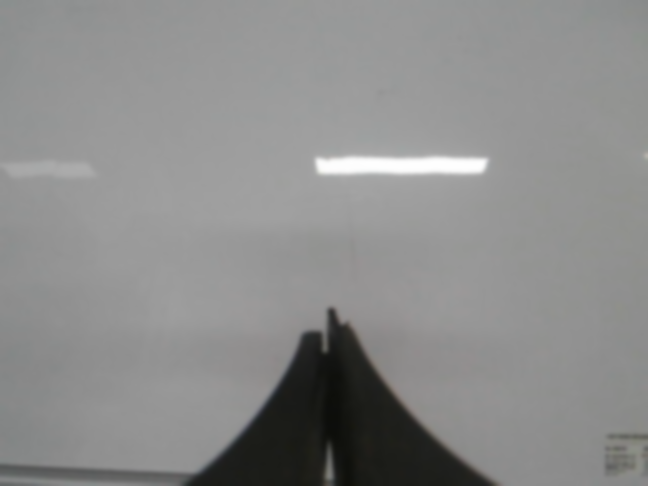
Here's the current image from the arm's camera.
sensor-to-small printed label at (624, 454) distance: 31 cm.
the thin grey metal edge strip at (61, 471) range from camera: 34 cm.
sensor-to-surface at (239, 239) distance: 32 cm.
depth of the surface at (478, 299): 31 cm.
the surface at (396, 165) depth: 31 cm.
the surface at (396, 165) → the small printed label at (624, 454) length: 23 cm.
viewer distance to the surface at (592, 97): 30 cm.
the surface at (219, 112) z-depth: 31 cm.
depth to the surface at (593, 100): 30 cm.
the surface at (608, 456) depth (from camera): 31 cm.
